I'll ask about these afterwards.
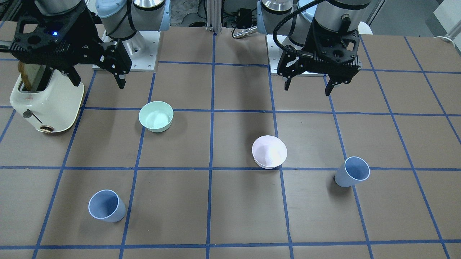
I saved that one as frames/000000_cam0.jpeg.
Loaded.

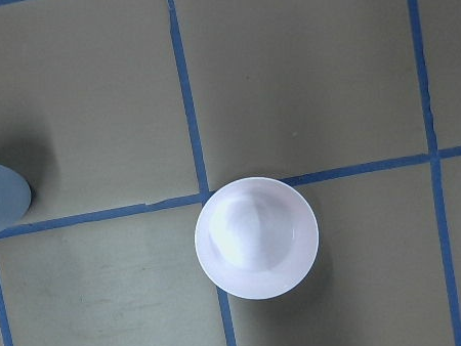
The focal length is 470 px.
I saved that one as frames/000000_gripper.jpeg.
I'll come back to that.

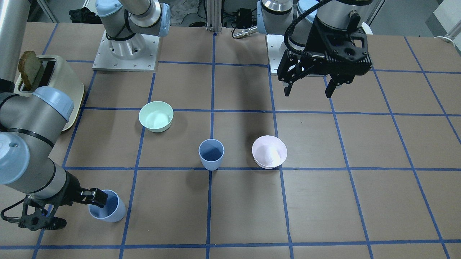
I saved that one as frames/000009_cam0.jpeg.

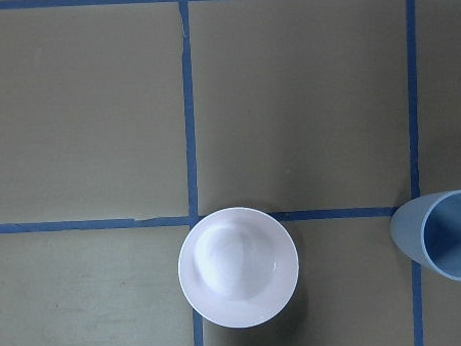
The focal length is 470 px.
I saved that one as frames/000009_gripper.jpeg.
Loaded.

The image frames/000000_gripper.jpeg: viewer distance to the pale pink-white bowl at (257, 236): 0.502 meters
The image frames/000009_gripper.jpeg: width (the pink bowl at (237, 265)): 0.122 meters
